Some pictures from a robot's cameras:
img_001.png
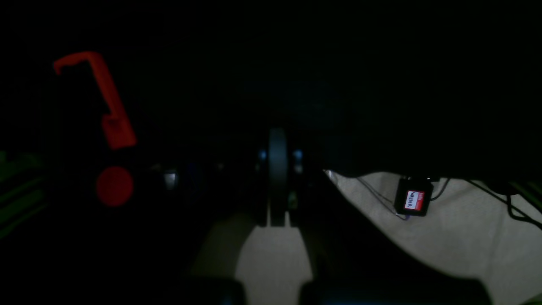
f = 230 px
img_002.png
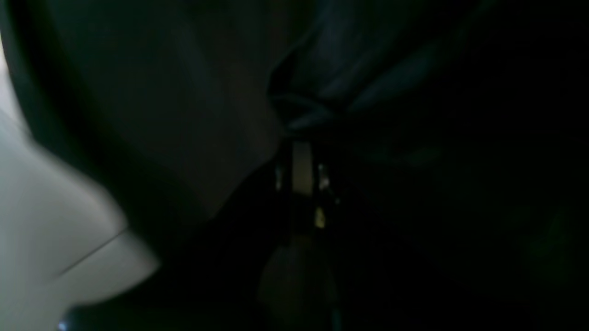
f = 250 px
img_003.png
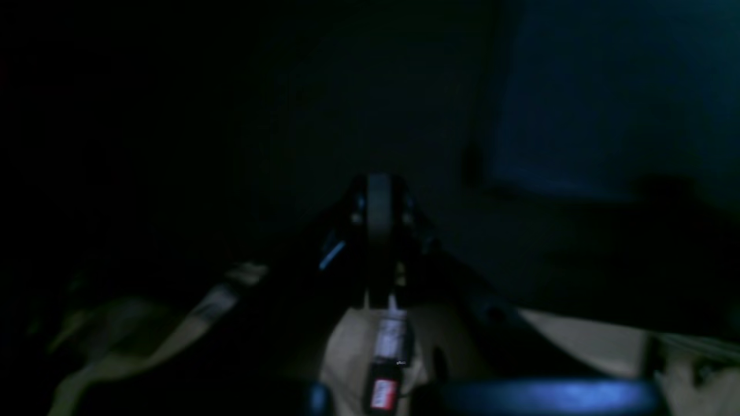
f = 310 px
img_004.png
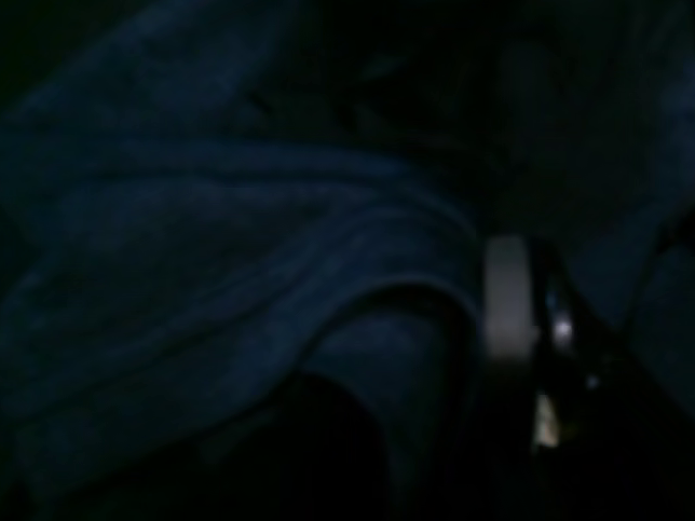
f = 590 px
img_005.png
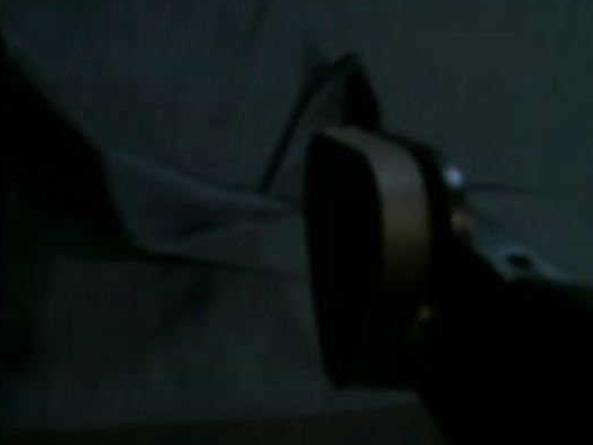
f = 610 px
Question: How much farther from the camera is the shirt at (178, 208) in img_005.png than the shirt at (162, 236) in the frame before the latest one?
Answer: 4.5 centimeters.

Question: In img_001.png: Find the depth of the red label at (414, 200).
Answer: About 76.5 centimeters.

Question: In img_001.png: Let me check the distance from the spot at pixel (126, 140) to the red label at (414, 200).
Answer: About 85.3 centimeters.

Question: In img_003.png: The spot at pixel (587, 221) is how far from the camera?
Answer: About 20.9 centimeters.

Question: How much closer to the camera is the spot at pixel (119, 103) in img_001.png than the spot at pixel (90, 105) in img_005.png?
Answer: 3.1 centimeters.

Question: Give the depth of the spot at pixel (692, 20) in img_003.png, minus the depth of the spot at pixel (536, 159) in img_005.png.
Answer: -12.9 centimeters.

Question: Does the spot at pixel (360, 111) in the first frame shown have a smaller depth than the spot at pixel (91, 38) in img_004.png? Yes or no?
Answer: Yes.

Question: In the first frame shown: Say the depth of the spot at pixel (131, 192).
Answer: About 12.9 centimeters.

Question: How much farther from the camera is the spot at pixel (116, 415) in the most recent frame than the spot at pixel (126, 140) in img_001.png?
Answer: 4.3 centimeters.

